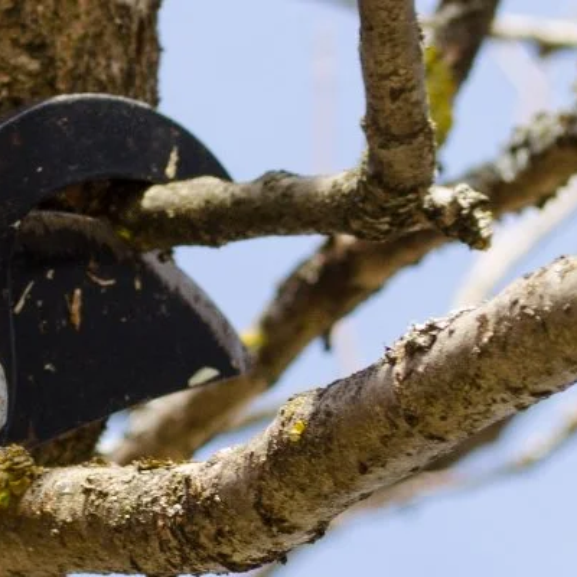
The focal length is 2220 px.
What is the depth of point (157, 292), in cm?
40.6
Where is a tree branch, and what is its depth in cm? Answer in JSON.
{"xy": [290, 211], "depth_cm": 37.8}
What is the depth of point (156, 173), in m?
0.401
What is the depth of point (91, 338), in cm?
39.2
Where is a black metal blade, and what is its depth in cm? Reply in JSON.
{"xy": [104, 326], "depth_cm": 39.5}
